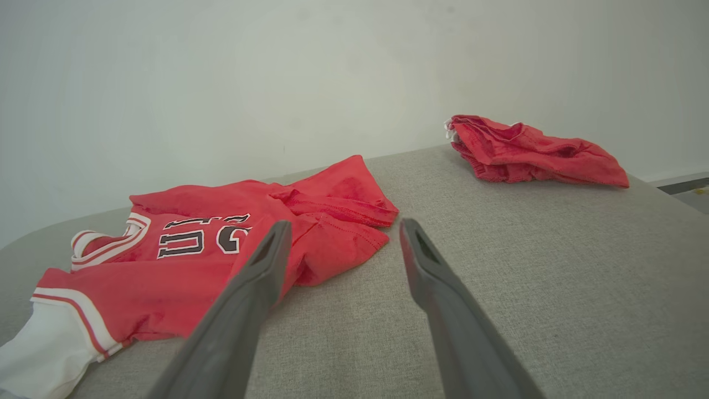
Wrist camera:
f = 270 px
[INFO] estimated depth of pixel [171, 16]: 0.473 m.
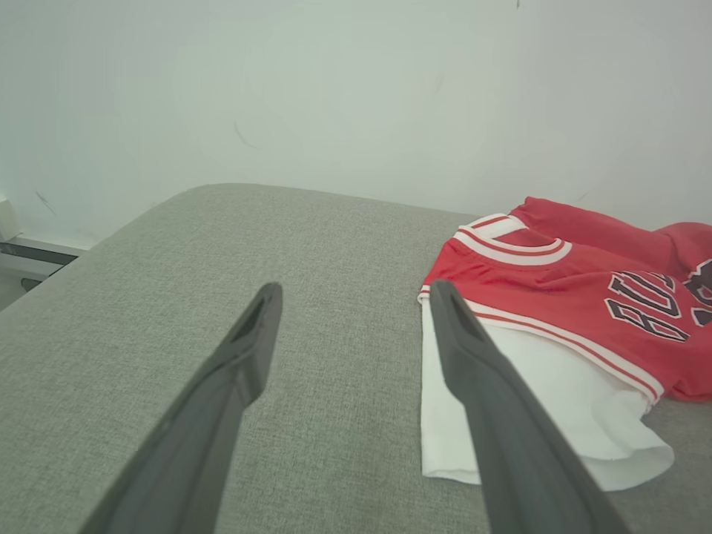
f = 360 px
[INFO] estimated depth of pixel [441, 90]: 0.545 m.
